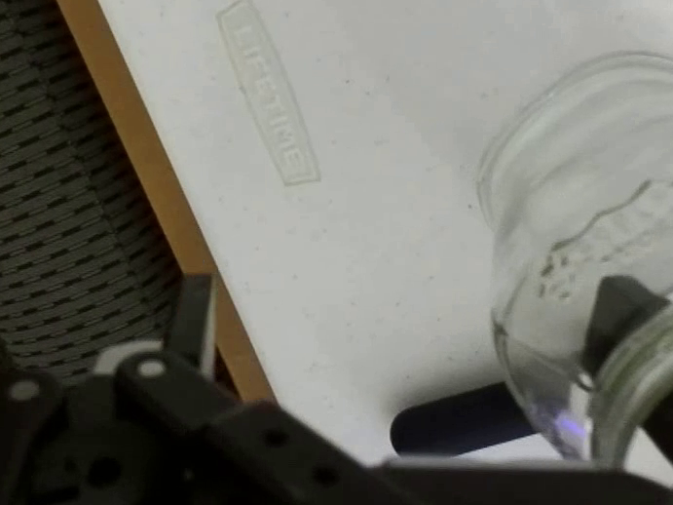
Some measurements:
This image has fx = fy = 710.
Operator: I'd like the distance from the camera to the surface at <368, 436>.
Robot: roughly 0.340 m
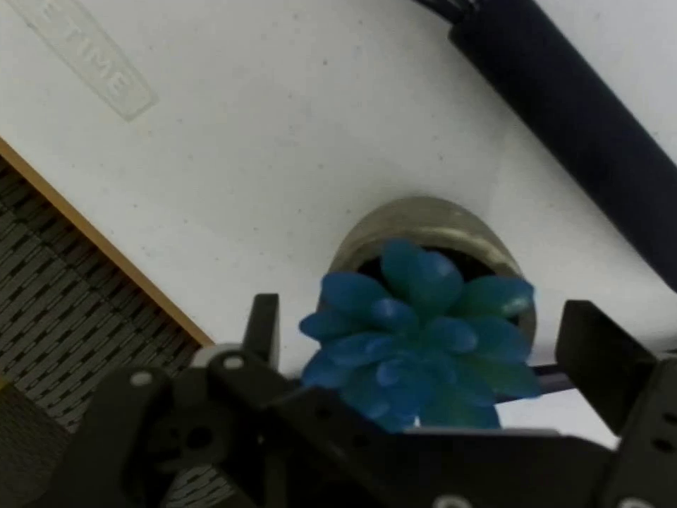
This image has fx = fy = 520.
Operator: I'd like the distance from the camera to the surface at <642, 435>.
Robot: roughly 0.087 m
